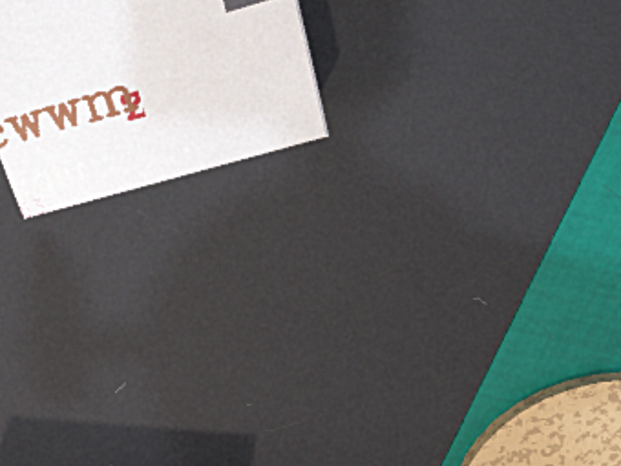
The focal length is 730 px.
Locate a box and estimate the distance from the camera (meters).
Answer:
(137, 46), 0.162 meters

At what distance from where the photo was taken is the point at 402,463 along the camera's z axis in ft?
0.840

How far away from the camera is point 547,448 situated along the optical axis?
0.255 metres

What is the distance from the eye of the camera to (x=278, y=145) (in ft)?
0.580

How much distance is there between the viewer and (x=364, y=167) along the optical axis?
0.211 meters

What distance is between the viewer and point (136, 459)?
24.1 cm

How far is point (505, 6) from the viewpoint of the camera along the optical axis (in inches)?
7.85
